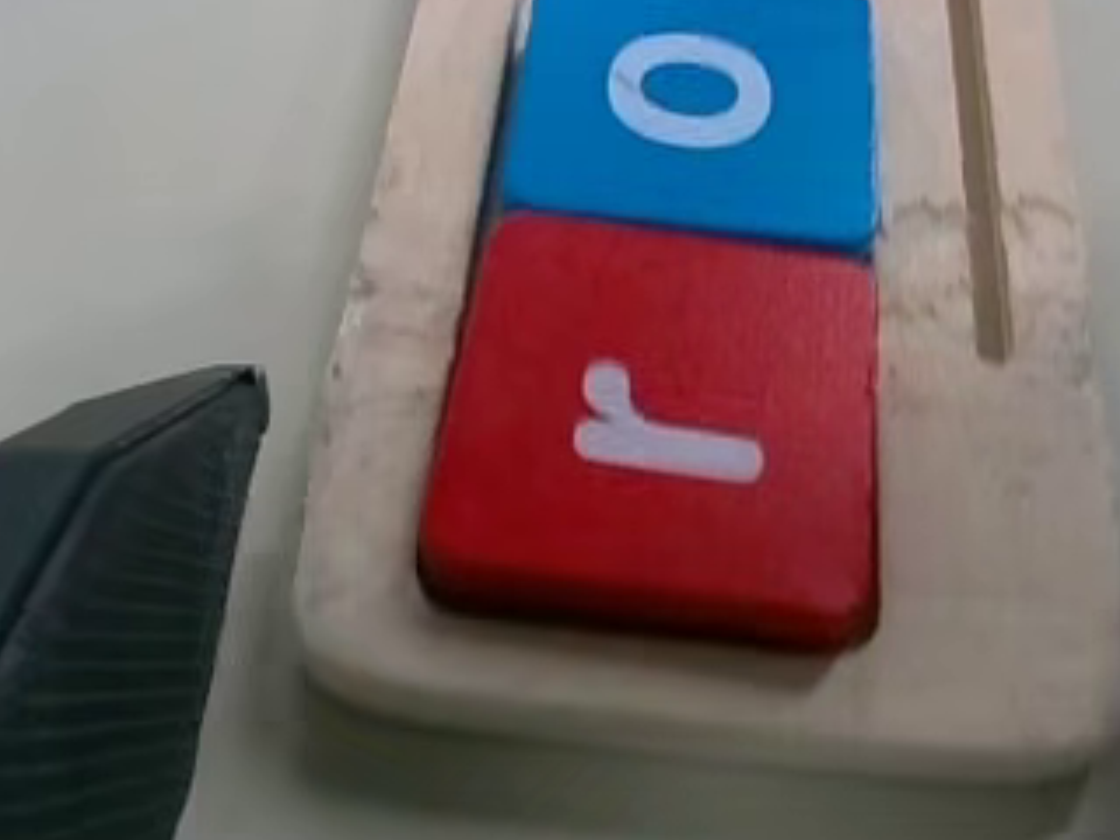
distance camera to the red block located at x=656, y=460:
9.2 cm
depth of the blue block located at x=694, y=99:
11.1 cm
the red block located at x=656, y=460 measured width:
2.9 cm
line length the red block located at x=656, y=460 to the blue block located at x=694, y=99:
3.3 cm
